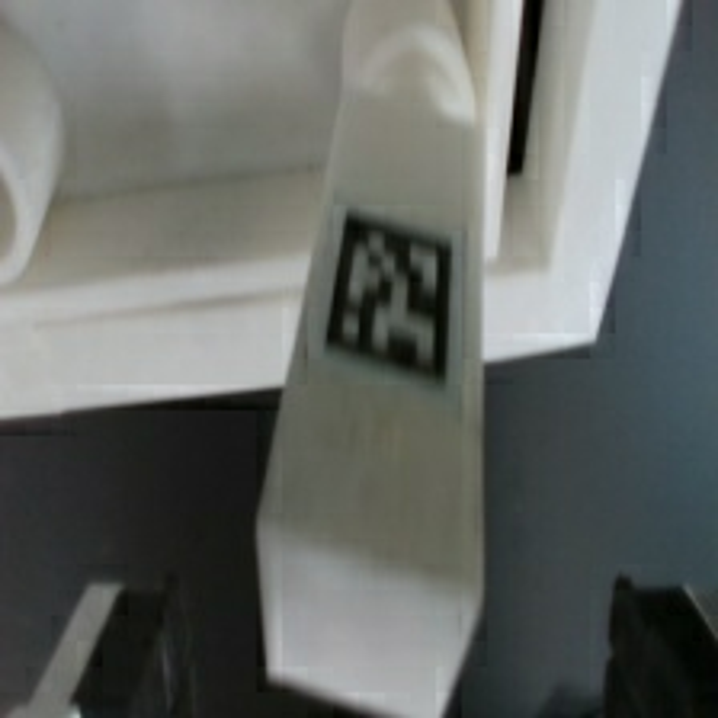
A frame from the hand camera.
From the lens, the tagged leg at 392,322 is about 88 millimetres away.
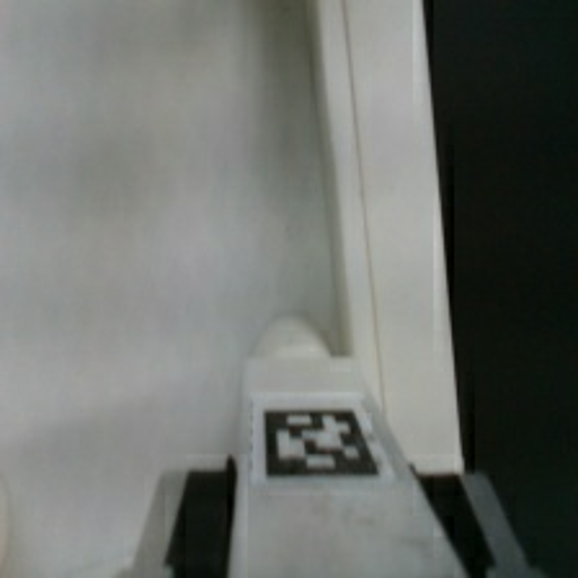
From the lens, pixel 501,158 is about 139 millimetres away.
